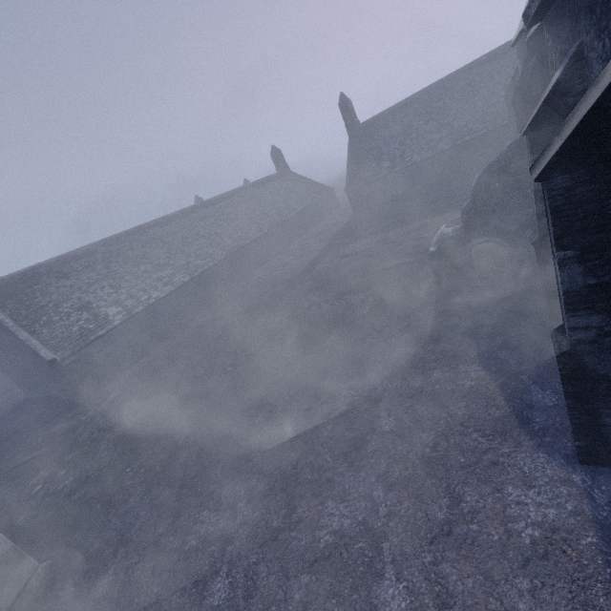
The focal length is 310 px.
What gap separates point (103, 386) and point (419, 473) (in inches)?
833

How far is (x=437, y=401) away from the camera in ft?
24.3

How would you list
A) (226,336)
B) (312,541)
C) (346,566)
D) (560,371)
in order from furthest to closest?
(226,336) → (312,541) → (346,566) → (560,371)

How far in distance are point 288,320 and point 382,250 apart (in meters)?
8.18

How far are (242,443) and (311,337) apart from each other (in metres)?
5.44

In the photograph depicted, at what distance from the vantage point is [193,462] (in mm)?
9367

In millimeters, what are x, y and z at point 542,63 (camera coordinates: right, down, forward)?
(11102, -11326, 14297)

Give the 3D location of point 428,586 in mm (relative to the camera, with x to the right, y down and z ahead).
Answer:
(1821, 4174, 4535)

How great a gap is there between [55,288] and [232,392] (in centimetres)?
1912

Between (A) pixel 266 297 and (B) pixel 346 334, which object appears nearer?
(B) pixel 346 334

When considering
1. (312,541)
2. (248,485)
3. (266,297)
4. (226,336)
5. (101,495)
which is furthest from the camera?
(266,297)

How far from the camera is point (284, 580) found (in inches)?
214

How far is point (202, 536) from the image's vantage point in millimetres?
6953

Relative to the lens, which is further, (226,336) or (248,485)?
(226,336)

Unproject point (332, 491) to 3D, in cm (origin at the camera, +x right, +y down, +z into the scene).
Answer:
(58, 398, 654)

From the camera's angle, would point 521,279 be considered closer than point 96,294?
Yes

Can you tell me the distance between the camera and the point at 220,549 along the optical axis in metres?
6.48

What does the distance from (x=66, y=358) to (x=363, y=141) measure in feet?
119

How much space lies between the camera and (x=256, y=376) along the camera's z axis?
40.7 feet

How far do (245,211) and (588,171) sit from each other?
3789cm

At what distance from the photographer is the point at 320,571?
17.4ft

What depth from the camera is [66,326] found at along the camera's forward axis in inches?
802

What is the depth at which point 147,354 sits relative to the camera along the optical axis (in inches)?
878
